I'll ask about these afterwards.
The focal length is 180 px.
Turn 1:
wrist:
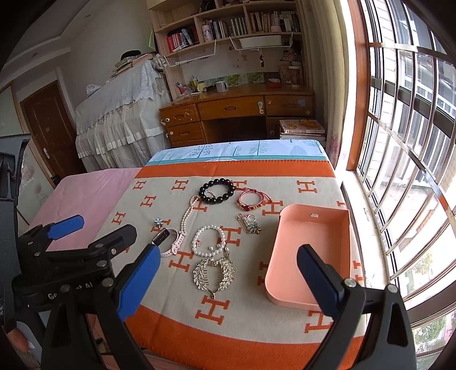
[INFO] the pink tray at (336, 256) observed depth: 25.2 centimetres
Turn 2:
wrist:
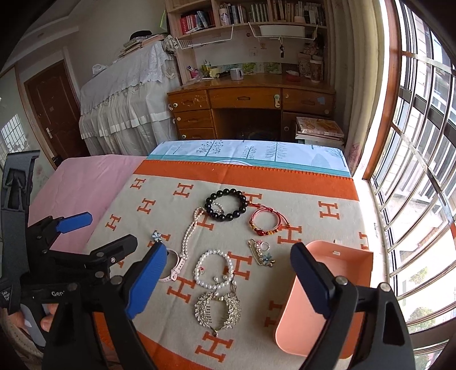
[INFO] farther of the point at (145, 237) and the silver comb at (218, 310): The point at (145, 237)
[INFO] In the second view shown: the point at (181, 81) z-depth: 126.7 centimetres
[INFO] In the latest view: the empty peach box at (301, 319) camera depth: 19.8 centimetres
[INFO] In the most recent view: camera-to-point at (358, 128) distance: 52.0 centimetres
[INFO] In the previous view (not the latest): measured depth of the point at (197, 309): 24.1 centimetres
